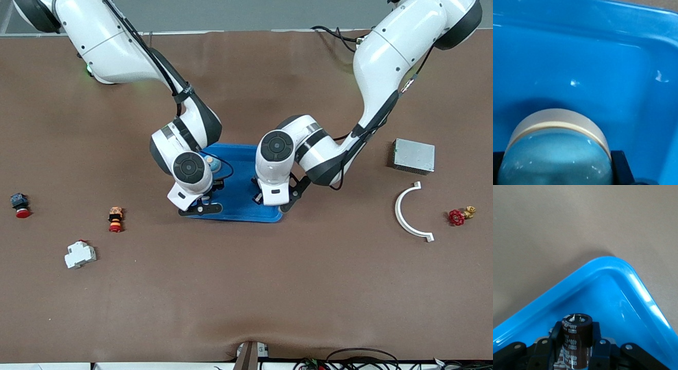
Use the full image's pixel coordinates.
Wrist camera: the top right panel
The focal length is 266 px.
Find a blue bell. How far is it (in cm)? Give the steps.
Position in the image: (556, 175)
Edge pixels: (499, 168), (611, 168)
Size in pixels = 611 - 499 = 112 px
Physical size: about 5.6 cm
Distance from the camera = focal length * physical size / size in pixels = 266 * 5.6 / 112 = 13.3 cm
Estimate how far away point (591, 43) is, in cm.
15.1
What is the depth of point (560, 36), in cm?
14.9
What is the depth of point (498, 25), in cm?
14.6
